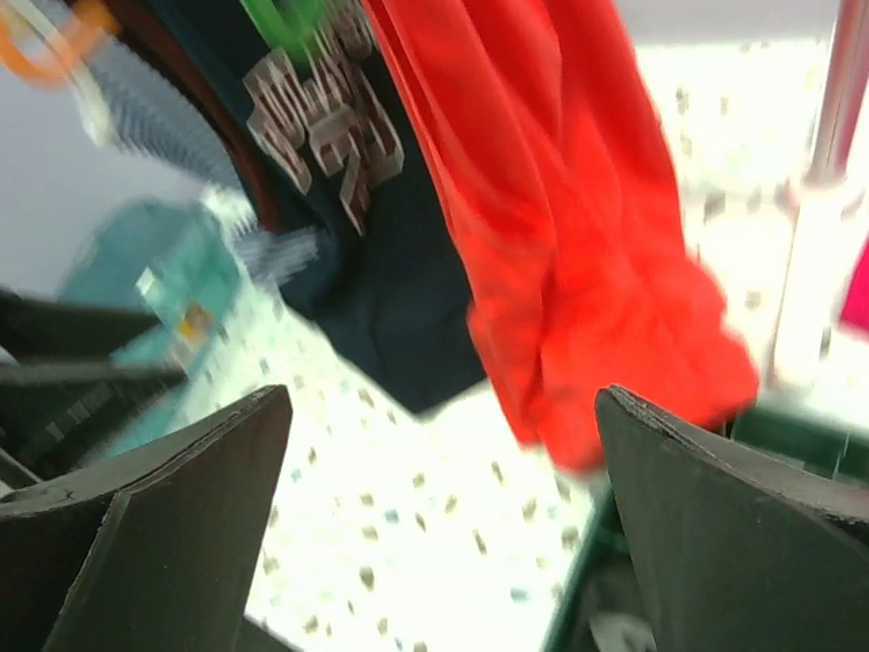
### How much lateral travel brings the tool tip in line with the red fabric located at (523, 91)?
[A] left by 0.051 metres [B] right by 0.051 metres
B

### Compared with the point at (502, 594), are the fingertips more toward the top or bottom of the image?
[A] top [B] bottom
A

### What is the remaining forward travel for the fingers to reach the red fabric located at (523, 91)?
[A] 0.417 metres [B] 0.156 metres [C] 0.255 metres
C

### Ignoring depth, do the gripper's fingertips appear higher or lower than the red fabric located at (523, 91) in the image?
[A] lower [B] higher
A

